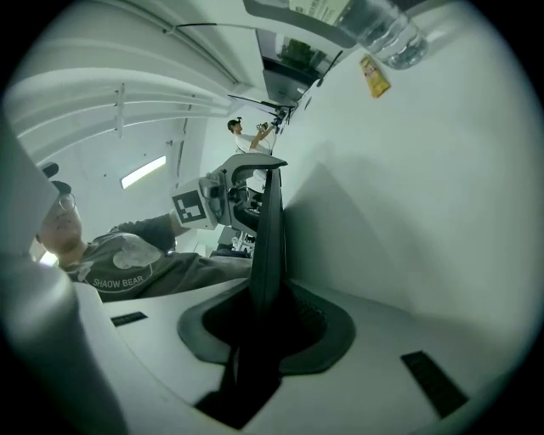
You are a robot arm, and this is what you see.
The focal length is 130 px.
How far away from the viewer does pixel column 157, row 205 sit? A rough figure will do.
3.5 meters
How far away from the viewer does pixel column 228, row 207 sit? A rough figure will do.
0.2 meters
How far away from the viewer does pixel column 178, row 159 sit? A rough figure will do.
3.7 meters
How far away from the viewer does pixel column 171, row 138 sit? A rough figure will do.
3.0 meters
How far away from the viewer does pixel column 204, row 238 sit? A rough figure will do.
4.5 meters
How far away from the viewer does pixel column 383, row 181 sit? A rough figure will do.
0.1 meters
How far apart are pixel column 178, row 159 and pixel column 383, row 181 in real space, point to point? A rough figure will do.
5.3 meters
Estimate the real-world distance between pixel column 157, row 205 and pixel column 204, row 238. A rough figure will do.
2.0 meters
